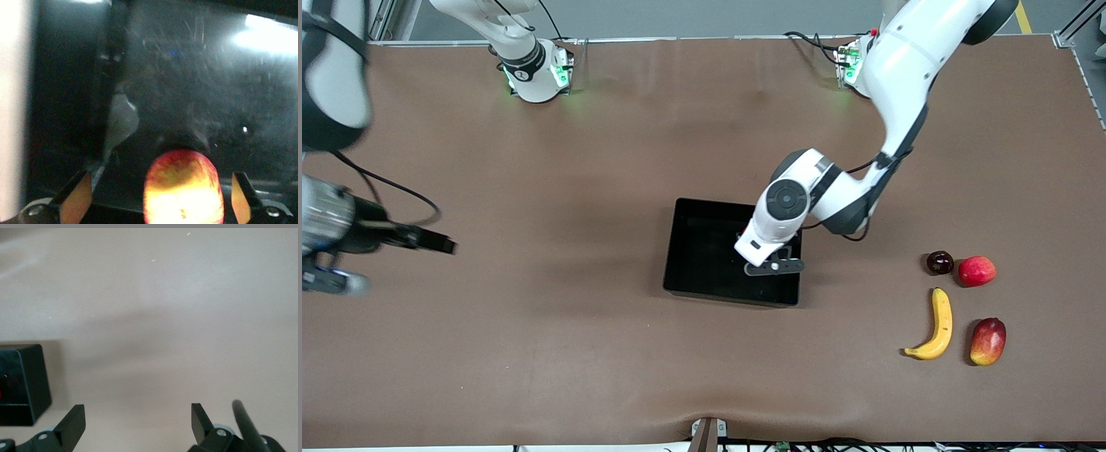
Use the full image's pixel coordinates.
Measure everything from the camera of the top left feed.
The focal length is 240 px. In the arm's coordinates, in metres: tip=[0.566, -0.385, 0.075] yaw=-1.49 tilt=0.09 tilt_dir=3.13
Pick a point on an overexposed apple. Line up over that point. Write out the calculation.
Overexposed apple: at (184, 196)
Where the gripper would land: (164, 161)
Gap right in the image ≈ 0.016 m
Gap up in the image ≈ -0.014 m
Image right, in the arm's axes = (cos(yaw), sin(yaw)) = (cos(-1.49), sin(-1.49)) = (0.081, -0.997)
Image up, in the arm's axes = (-sin(yaw), cos(yaw)) = (0.997, 0.081)
Move = gap right × image right + gap up × image up = 0.016 × (0.081, -0.997) + (-0.014) × (0.997, 0.081) = (-0.013, -0.017) m
New position = tip + move = (0.566, -0.385) + (-0.013, -0.017) = (0.553, -0.402) m
Distance to move = √((-0.013)² + (-0.017)²) = 0.021 m
Lined up to begin with (within 0.02 m)? 0.021 ≥ 0.02, so no
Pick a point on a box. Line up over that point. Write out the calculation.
Box: at (224, 67)
Where the gripper would land: (164, 161)
Gap right in the image ≈ 0.055 m
Gap up in the image ≈ 0.075 m
Image right, in the arm's axes = (cos(yaw), sin(yaw)) = (cos(-1.49), sin(-1.49)) = (0.081, -0.997)
Image up, in the arm's axes = (-sin(yaw), cos(yaw)) = (0.997, 0.081)
Move = gap right × image right + gap up × image up = 0.055 × (0.081, -0.997) + 0.075 × (0.997, 0.081) = (0.079, -0.049) m
New position = tip + move = (0.566, -0.385) + (0.079, -0.049) = (0.645, -0.434) m
Distance to move = √(0.079² + (-0.049)²) = 0.093 m
Lined up to begin with (within 0.02 m)? 0.093 ≥ 0.02, so no
